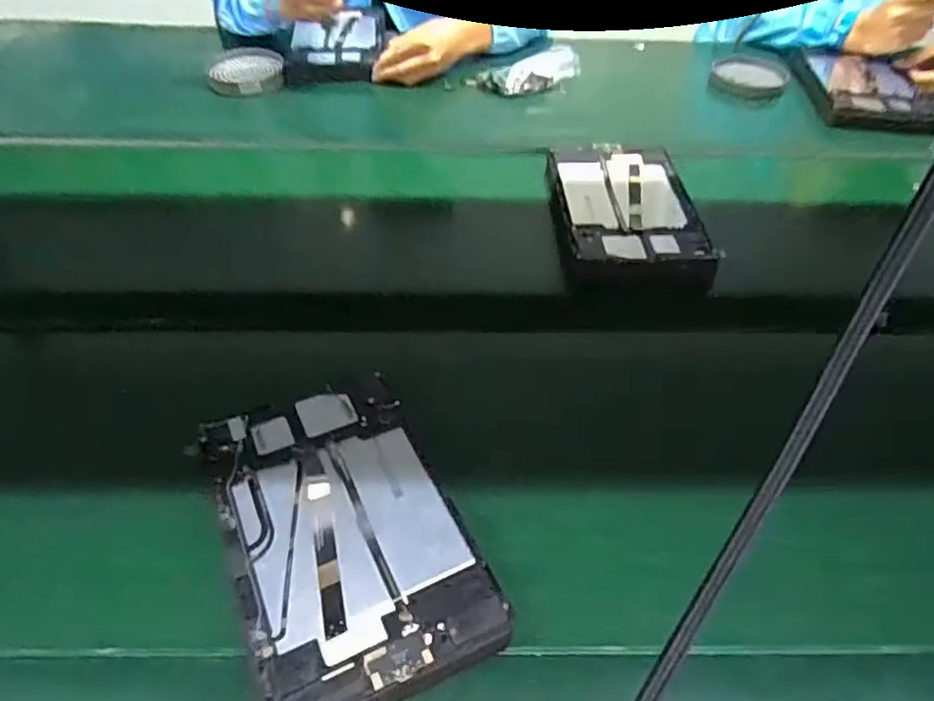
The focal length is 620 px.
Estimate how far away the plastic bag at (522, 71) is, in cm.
93.7
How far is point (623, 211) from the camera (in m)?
0.71
